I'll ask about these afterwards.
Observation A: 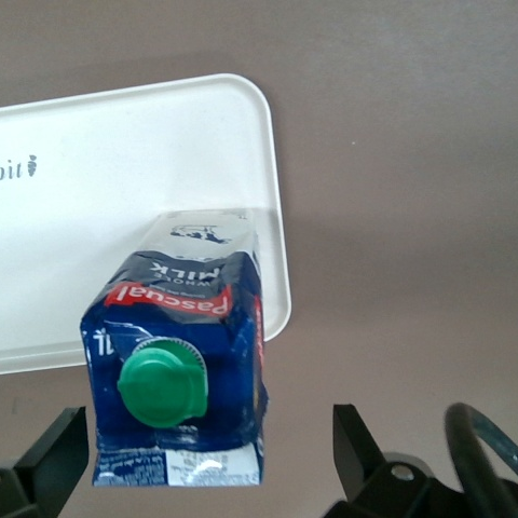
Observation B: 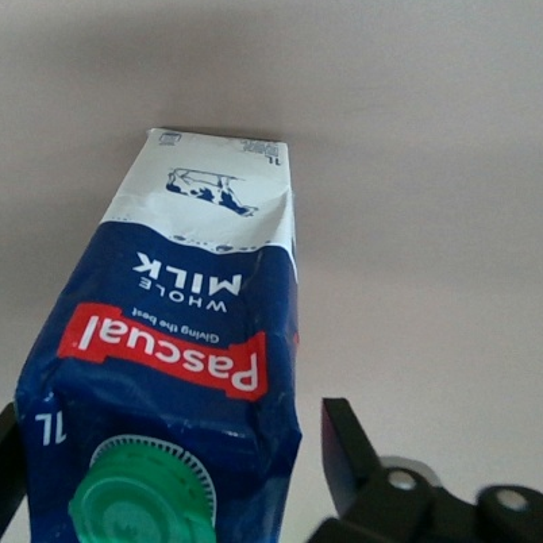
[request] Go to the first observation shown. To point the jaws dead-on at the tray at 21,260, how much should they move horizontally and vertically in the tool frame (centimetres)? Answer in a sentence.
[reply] Move 17.2 centimeters left and 3.8 centimeters up.
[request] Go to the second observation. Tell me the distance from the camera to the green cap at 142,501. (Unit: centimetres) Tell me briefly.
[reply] Maybe 12.0 centimeters.
